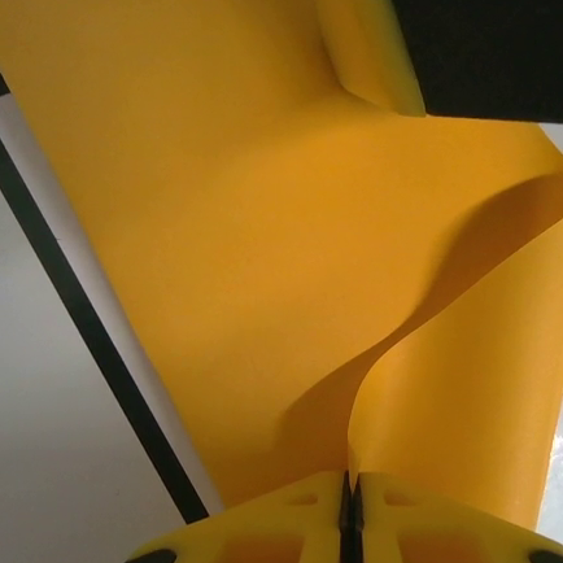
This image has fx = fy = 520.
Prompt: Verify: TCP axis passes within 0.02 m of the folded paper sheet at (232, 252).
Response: no

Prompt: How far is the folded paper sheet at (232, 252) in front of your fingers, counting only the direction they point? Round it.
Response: about 0.02 m

